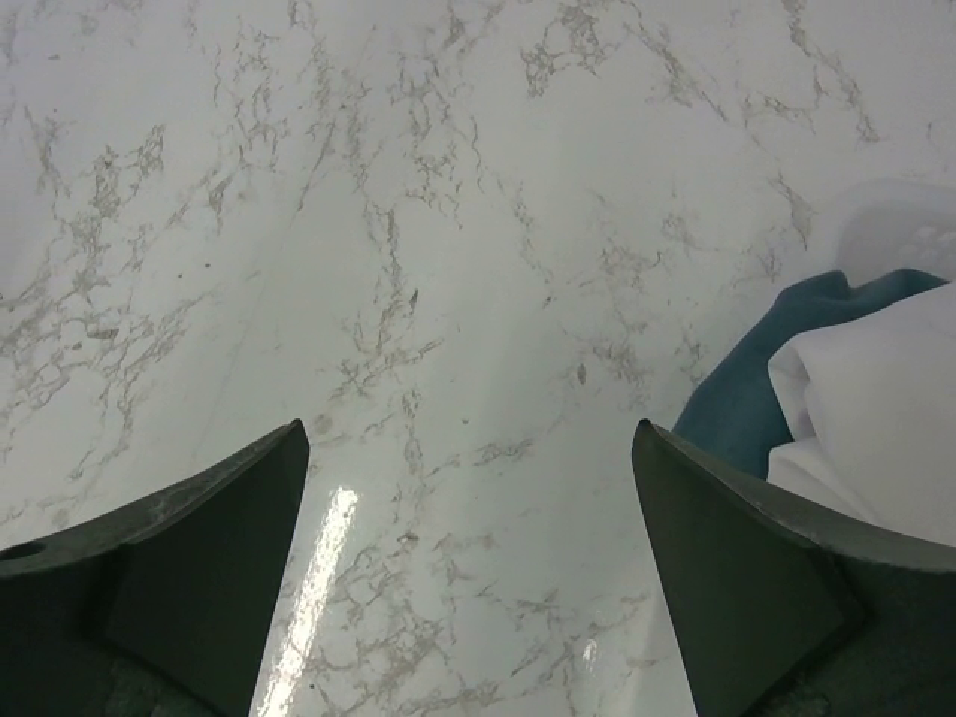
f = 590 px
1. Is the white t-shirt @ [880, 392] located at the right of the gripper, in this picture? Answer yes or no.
yes
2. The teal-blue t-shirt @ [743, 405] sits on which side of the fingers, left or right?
right
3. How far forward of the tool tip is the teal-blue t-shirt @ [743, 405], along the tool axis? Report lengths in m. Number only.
0.061
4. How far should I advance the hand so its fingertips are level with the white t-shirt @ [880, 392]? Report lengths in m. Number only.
0.027
